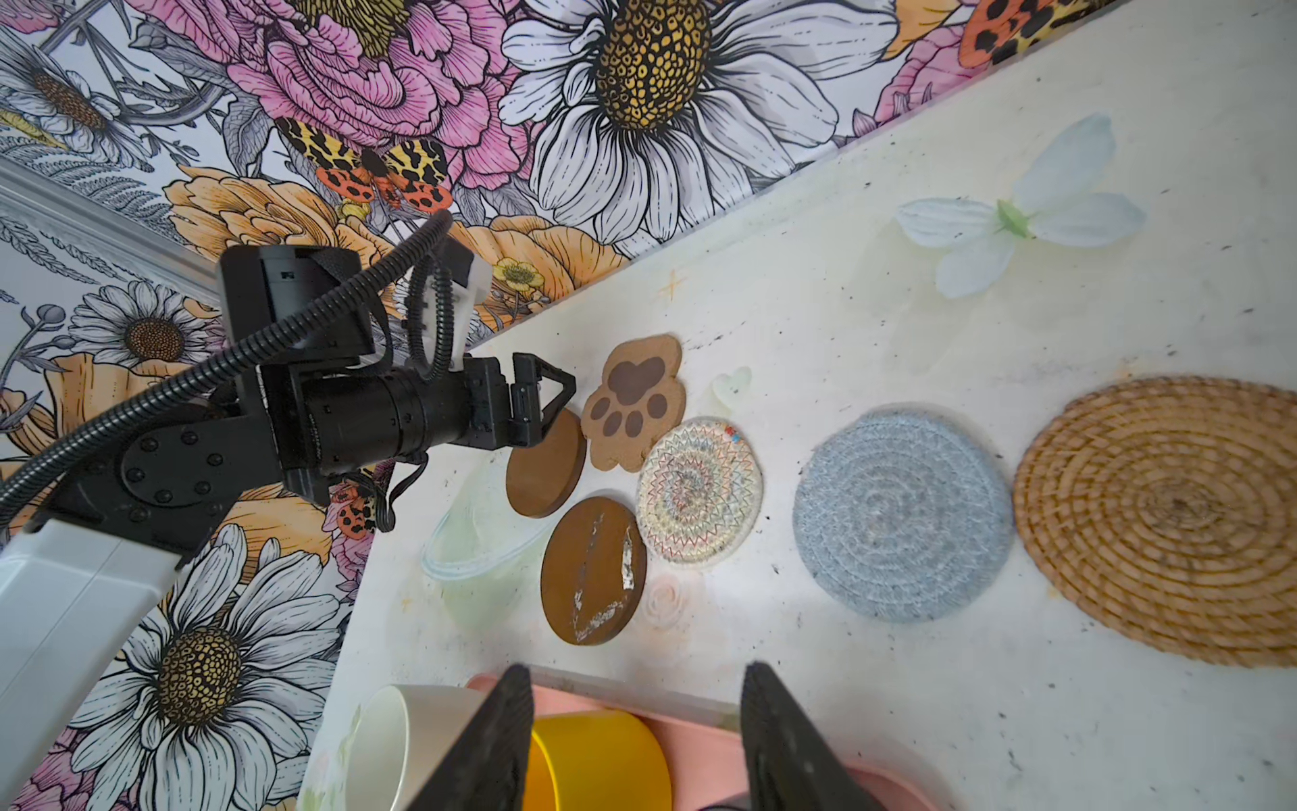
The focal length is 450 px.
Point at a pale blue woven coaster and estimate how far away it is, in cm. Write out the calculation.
Pixel: (902, 508)
Edges: (845, 604), (960, 431)
Size in the image = sqrt((960 - 845)**2 + (604 - 431)**2) = 208 px
Actual size ~ 10.5 cm
Distance from the camera = focal length * actual size / size in the image = 450 * 10.5 / 208 = 22.7 cm
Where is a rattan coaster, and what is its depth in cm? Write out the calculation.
Pixel: (1155, 491)
Edges: (1155, 378), (1155, 647)
Size in the image = 647 - 378 = 269 px
Actual size ~ 10.5 cm
Distance from the camera = focal length * actual size / size in the image = 450 * 10.5 / 269 = 17.6 cm
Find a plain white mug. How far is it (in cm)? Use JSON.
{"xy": [416, 716], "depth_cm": 29.7}
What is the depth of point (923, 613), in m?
0.223
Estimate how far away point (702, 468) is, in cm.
33.6
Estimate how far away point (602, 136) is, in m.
0.399
